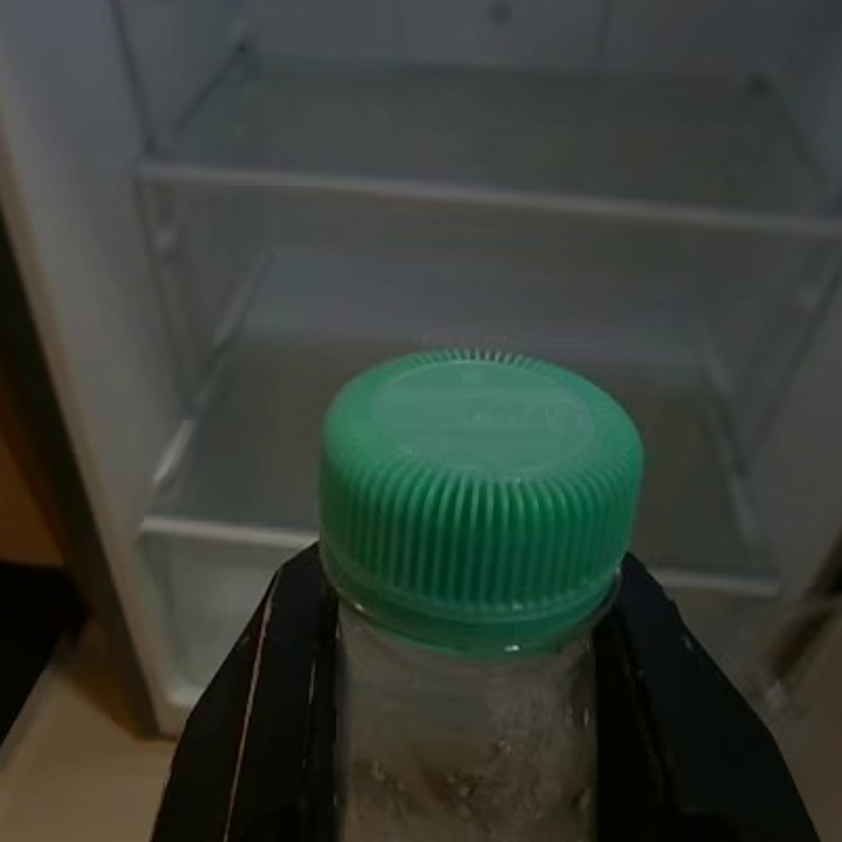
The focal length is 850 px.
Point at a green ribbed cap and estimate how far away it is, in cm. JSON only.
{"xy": [483, 471], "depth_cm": 6.7}
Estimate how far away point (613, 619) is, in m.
0.080
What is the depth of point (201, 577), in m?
0.625
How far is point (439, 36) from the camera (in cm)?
67.9
